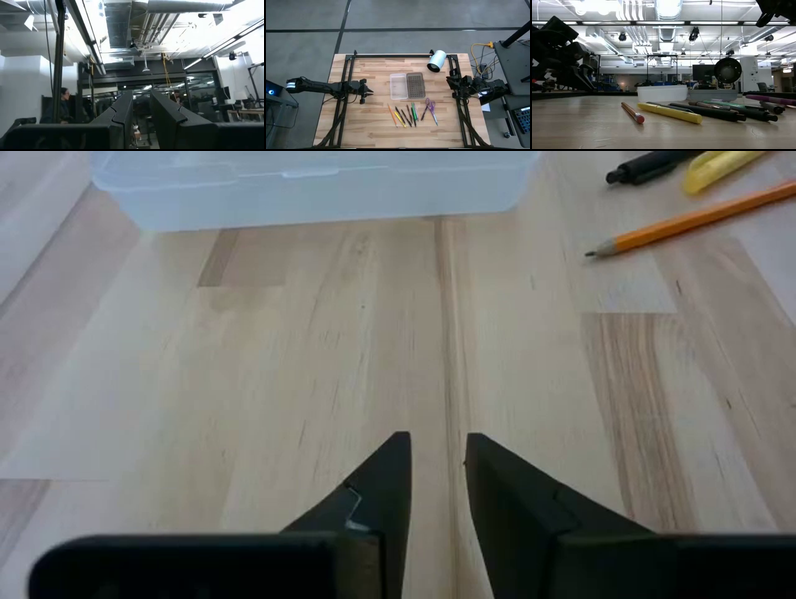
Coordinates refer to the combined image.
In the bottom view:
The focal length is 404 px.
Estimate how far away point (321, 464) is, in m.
0.146
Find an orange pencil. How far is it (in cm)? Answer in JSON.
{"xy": [690, 220], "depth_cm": 19.9}
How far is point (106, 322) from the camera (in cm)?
18.6
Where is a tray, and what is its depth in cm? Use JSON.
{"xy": [311, 181], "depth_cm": 20.7}
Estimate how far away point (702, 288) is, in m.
0.182
